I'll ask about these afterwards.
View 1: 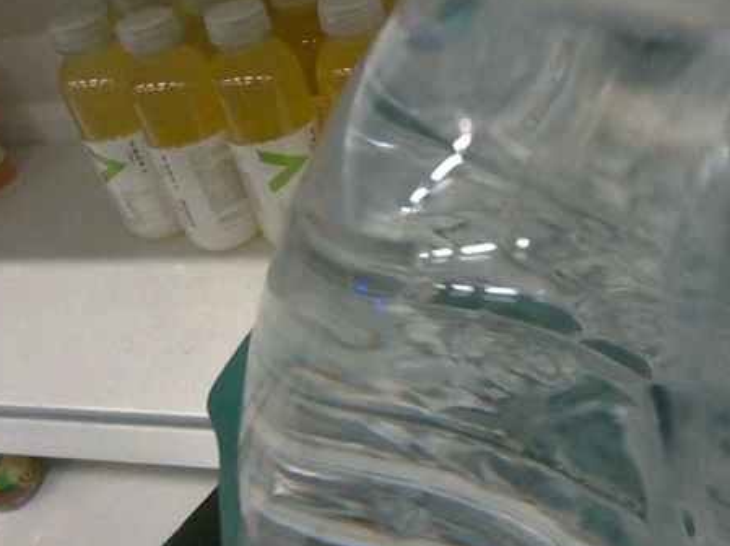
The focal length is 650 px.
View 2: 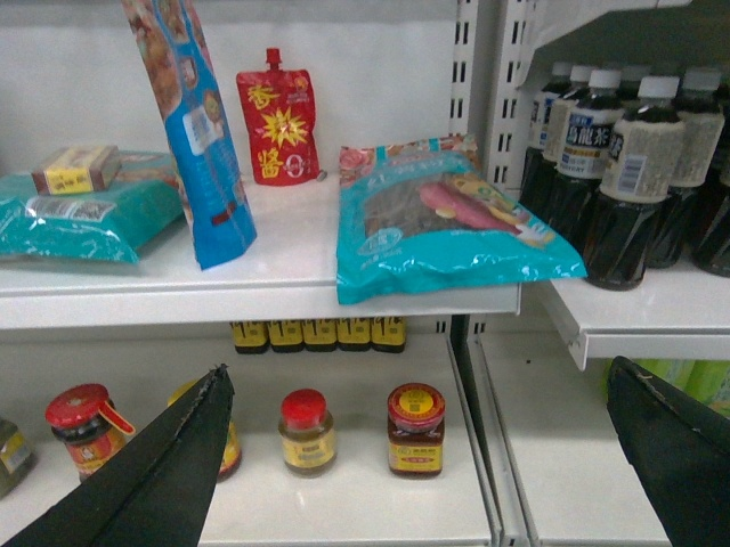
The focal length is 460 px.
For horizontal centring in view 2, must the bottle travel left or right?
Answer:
left
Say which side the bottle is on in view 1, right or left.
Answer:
left
